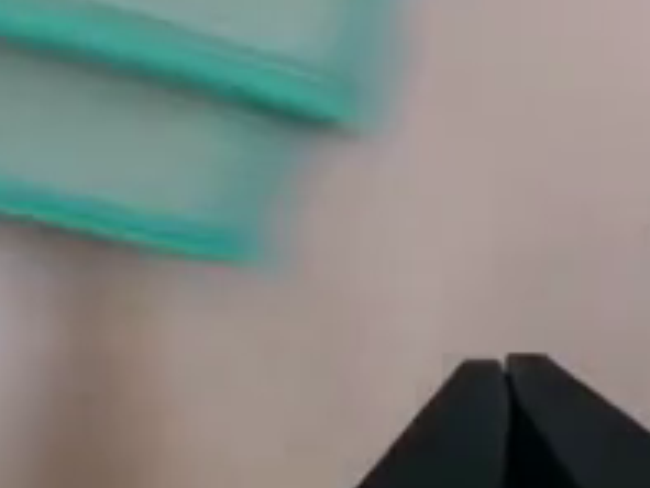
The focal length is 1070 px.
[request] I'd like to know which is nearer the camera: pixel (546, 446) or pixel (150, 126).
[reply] pixel (546, 446)
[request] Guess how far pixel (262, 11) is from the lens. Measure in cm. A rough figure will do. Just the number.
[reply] 14
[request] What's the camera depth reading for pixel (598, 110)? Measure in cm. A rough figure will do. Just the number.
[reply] 15
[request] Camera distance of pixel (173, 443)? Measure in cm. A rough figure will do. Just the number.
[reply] 14
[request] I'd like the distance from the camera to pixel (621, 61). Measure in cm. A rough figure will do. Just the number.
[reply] 15
